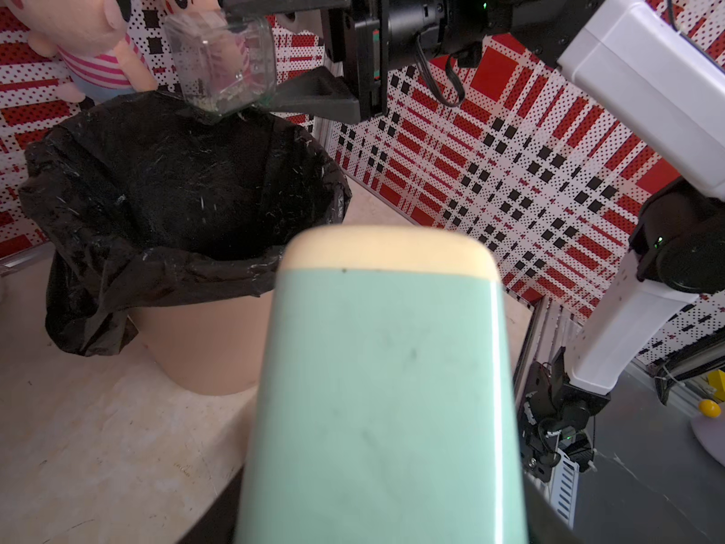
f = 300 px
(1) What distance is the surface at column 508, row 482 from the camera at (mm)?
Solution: 54 mm
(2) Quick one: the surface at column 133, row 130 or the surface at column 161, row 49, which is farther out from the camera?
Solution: the surface at column 161, row 49
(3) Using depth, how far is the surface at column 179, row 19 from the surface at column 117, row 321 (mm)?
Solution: 202 mm
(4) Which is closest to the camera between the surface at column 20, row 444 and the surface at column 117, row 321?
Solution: the surface at column 117, row 321
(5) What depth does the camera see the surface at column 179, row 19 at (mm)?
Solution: 186 mm
